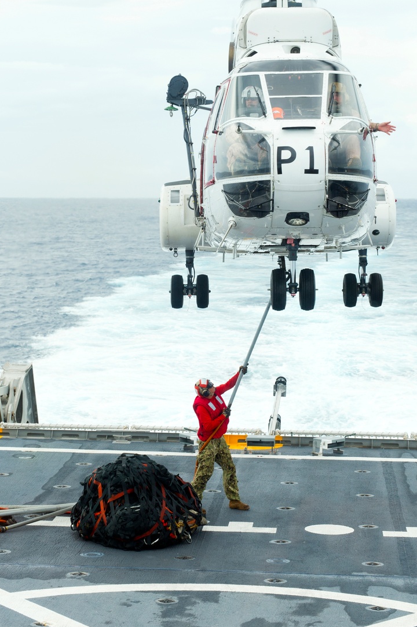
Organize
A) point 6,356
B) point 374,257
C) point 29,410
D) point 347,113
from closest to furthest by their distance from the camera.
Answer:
point 347,113, point 29,410, point 6,356, point 374,257

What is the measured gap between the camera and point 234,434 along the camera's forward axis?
13537mm

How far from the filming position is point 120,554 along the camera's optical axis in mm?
9241

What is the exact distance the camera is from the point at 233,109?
11801 millimetres

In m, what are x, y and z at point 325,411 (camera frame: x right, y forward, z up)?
(3.29, 25.25, -2.76)

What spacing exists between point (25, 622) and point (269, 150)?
631cm

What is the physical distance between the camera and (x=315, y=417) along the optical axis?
24.8 metres

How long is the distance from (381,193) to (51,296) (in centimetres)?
3283

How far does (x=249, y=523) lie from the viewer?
10.1 m

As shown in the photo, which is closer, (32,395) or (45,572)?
(45,572)

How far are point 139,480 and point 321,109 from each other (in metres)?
5.24

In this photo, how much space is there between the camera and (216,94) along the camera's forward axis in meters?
13.1

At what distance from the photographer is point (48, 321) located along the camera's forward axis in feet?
127

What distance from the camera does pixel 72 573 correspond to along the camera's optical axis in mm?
8629

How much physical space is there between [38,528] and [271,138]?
5446 millimetres

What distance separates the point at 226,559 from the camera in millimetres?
9069

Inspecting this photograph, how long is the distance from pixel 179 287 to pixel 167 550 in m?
8.18

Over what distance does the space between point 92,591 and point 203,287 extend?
9155 millimetres

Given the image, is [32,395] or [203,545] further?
[32,395]

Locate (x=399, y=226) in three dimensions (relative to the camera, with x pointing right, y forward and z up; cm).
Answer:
(1691, 7866, 768)

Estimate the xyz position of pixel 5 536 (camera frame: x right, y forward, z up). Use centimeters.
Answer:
(-218, 968, -240)

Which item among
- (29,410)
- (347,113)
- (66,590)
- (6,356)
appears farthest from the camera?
(6,356)
